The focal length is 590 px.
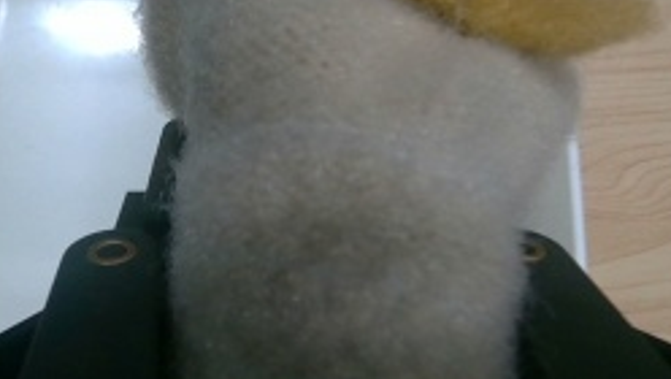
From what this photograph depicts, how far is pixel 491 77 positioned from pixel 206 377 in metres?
0.049

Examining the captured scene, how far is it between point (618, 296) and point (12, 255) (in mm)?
263

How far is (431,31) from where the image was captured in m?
0.074

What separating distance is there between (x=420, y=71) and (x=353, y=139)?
0.042 ft

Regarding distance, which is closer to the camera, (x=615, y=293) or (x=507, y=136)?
(x=507, y=136)

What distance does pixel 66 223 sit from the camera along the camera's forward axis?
0.222m

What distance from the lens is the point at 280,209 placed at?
6.4cm

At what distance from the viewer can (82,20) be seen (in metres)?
0.233

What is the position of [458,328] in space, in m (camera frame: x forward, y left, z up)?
(0.065, -0.013, -0.015)

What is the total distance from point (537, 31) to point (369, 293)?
4.1 cm

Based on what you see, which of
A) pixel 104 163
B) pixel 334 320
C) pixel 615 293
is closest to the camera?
pixel 334 320

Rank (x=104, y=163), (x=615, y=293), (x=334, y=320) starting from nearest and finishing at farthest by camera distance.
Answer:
(x=334, y=320), (x=104, y=163), (x=615, y=293)

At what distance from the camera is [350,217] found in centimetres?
6.4

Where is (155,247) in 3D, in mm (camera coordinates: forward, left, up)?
(81, 26, -8)

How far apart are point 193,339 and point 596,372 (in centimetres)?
4.3

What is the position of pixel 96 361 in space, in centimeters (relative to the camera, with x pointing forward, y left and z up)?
(5.9, 2.5, -1.8)

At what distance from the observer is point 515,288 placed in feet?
0.240

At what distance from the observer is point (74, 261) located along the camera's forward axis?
0.075m

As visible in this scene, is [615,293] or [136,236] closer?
[136,236]

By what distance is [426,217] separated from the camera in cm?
6.6

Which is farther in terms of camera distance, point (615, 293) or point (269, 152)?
point (615, 293)

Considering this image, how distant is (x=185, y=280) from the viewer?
68 mm

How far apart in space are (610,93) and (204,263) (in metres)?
0.278
